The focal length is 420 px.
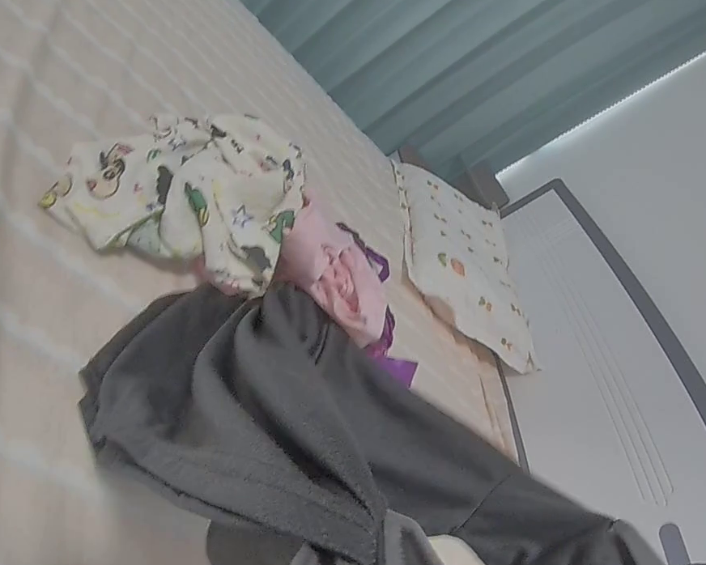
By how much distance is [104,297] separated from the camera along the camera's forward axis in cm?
31.4

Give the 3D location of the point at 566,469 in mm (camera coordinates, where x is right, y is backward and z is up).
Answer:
(459, -790, -399)

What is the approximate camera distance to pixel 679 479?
61.5 centimetres

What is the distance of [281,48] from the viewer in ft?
3.687

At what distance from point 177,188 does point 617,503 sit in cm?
90.6

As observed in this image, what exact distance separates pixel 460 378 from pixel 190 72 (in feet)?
2.545

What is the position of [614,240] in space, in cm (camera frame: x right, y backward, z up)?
(76.4, -110.5, 13.0)

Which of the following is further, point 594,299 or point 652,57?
point 652,57

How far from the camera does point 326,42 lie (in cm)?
144.3

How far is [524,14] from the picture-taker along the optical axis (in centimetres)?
133.6

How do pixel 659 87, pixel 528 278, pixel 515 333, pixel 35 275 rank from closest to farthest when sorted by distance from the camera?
pixel 35 275 → pixel 515 333 → pixel 528 278 → pixel 659 87

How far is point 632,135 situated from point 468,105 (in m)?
0.647

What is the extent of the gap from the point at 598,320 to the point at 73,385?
42.83 inches

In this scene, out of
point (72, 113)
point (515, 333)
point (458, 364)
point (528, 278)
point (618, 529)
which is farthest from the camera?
point (528, 278)

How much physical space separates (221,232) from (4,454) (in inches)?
10.05

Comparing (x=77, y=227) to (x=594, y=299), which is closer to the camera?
(x=77, y=227)

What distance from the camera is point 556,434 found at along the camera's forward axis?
2.820 feet

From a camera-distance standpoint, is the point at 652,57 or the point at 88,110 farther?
the point at 652,57

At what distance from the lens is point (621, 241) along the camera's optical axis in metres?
1.087

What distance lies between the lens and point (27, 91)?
1.092 feet

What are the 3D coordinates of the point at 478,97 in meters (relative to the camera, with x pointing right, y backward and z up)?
(0.499, -1.574, 0.747)

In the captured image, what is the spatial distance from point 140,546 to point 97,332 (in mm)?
161

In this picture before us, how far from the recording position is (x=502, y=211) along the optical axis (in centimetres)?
150.2
